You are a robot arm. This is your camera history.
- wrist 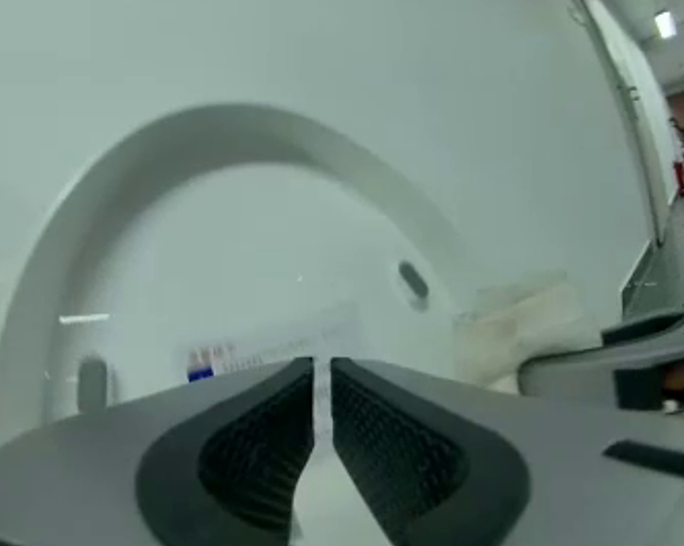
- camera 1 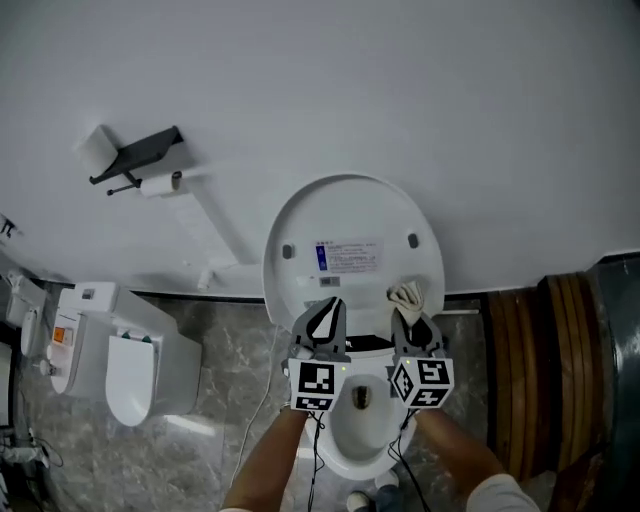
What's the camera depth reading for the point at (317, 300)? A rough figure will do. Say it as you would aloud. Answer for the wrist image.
Twenty-five centimetres
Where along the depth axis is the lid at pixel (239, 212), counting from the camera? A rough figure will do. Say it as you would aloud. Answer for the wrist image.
Twenty-four centimetres
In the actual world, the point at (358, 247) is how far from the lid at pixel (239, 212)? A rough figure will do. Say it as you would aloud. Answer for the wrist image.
Eleven centimetres
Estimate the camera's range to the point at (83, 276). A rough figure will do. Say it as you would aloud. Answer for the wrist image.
Seventeen centimetres
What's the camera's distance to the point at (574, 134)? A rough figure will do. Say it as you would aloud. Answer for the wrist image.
Eighty-four centimetres
